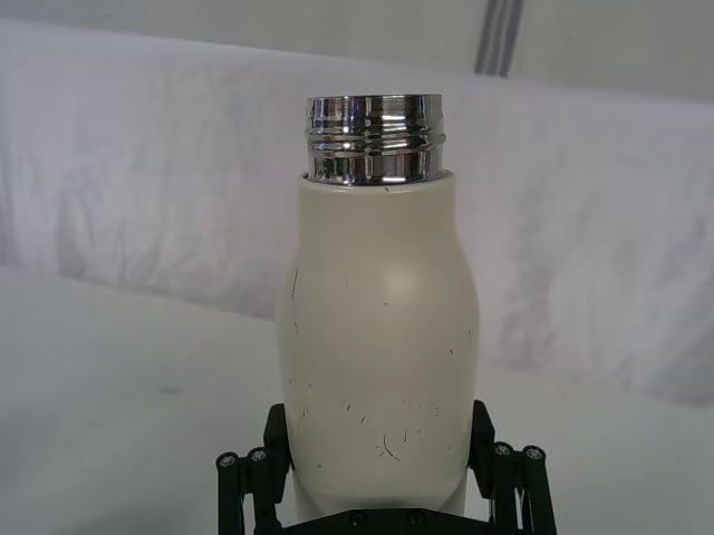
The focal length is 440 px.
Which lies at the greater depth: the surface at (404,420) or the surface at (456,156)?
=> surface at (456,156)
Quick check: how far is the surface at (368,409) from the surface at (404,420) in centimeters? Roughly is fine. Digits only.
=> 1
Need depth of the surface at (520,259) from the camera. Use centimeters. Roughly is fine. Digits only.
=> 52
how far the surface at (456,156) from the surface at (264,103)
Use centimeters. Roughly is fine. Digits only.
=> 23
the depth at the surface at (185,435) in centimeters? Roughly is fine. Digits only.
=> 35
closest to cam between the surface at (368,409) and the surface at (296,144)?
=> surface at (368,409)
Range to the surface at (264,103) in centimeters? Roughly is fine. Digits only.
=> 52
